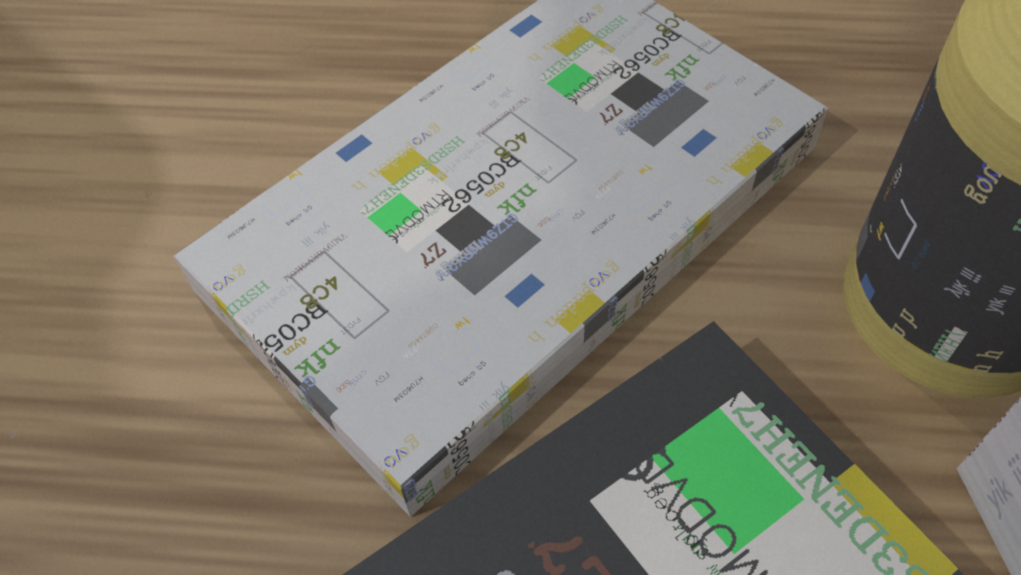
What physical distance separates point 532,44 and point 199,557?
19.4 cm

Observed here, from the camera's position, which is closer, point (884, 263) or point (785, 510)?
point (785, 510)

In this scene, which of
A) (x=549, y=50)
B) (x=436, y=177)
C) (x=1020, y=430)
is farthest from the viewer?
(x=549, y=50)

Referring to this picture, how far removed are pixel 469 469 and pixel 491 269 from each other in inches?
2.25

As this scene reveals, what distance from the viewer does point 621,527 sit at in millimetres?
237

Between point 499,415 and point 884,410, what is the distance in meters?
0.11

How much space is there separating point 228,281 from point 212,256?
11 mm

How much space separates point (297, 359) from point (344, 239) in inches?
1.63

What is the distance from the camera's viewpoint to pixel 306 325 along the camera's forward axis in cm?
27.3

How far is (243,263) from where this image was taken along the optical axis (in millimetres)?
286

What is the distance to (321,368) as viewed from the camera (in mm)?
266

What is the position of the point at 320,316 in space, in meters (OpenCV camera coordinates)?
(-0.054, 0.008, 0.275)

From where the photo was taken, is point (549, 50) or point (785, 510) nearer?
point (785, 510)

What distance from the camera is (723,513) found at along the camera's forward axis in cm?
23.8

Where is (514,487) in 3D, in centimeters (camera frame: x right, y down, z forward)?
(0.1, 5.0, 24.4)

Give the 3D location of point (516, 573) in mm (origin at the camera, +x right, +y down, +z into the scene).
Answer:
(1, 68, 232)

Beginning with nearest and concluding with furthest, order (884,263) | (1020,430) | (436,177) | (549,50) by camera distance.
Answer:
(1020,430), (884,263), (436,177), (549,50)

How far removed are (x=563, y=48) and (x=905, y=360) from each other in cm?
14.9

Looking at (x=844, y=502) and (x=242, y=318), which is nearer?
(x=844, y=502)

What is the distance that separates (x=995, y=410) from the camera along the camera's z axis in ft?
0.90

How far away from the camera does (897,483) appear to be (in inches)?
10.39

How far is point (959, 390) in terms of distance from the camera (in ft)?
0.90

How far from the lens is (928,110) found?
231mm
